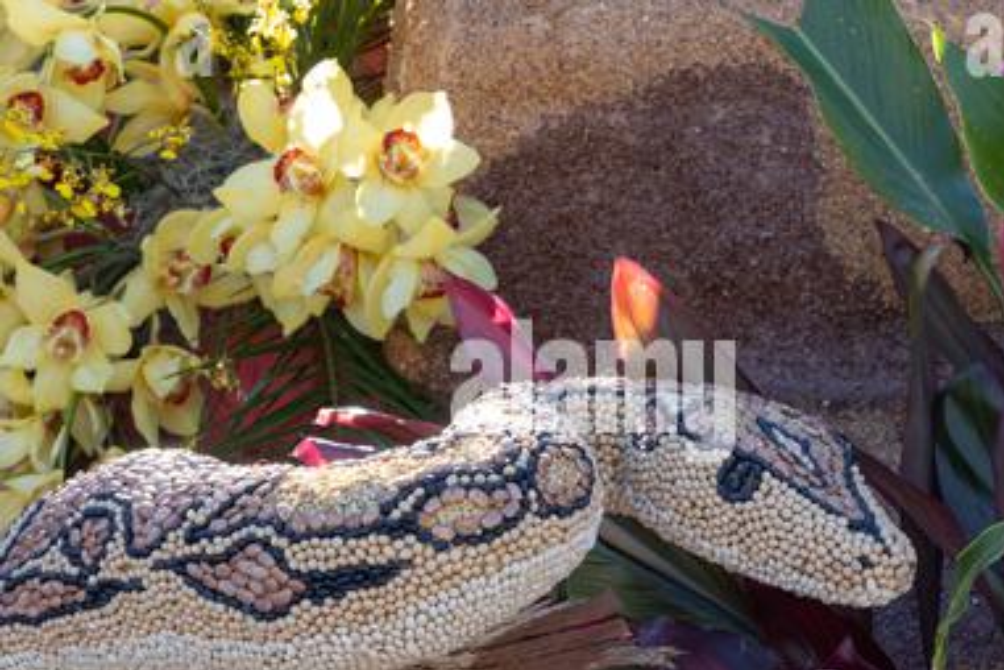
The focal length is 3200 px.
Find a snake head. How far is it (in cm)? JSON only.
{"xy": [765, 497], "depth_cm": 171.4}
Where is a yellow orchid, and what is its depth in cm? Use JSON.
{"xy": [409, 159], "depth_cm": 209.1}
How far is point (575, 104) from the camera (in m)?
2.19
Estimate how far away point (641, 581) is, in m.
1.88
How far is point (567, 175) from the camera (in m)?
2.21
